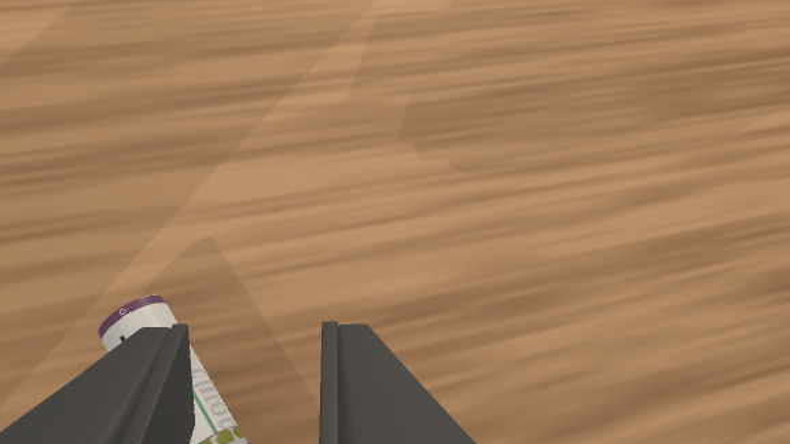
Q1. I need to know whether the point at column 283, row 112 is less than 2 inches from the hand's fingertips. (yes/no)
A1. no

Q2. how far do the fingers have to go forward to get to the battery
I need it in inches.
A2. 1.3 inches

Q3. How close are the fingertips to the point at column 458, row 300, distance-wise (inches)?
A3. 3.5 inches

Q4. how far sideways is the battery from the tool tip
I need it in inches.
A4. 0.5 inches to the left

